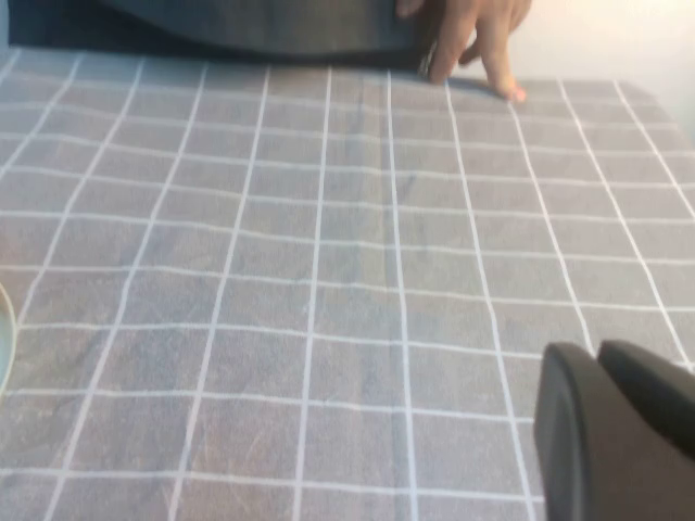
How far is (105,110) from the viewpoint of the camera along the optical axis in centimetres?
49.0

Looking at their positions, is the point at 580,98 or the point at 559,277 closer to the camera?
the point at 559,277

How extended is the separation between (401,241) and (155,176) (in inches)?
6.58

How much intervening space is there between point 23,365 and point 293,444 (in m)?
0.135

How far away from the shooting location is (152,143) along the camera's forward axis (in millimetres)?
460

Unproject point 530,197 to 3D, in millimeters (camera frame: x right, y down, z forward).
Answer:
(124, -52, 444)

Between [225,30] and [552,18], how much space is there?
0.314 m

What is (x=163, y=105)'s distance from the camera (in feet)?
1.641

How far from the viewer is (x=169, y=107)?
498mm

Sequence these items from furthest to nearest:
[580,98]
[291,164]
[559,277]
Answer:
[580,98] → [291,164] → [559,277]

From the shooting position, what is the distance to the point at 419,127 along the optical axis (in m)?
0.503

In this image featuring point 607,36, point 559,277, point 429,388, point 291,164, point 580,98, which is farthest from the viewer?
point 607,36

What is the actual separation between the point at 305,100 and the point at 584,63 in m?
0.320

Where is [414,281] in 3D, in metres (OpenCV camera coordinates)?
(0.039, 0.004, 0.376)

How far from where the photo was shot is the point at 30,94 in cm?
49.8

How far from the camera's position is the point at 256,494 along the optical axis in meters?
0.275

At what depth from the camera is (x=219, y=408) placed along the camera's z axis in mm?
304

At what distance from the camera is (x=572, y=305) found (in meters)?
0.370

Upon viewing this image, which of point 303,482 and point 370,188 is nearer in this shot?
point 303,482

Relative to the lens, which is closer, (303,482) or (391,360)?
(303,482)

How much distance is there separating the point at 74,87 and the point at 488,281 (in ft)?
1.155

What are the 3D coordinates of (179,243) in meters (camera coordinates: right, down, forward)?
(-0.097, -0.018, 0.386)

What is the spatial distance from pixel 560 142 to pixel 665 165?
0.245ft
